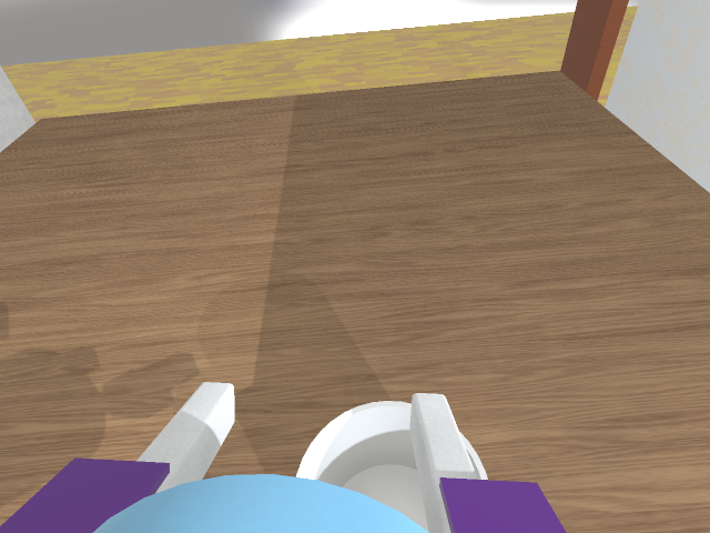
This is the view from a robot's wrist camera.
From the camera's viewpoint, the closer of the spot at (525, 343) and the mug located at (374, 456) is the mug located at (374, 456).
From where the picture was taken, the spot at (617, 468) is about 10 inches away.
In terms of distance to the camera, between the spot at (691, 405) and the spot at (101, 183) the larger belongs to the spot at (101, 183).
Straight-line distance, the mug located at (374, 456) to the spot at (401, 121): 20 inches.
From where the picture was taken, the spot at (79, 308) is about 16 inches away.
The spot at (101, 183) lies at a distance from the spot at (617, 468) of about 25 inches.
From where the picture was taken, the spot at (401, 121) is about 25 inches away.
Measured from the camera, the spot at (71, 185) is 23 inches away.
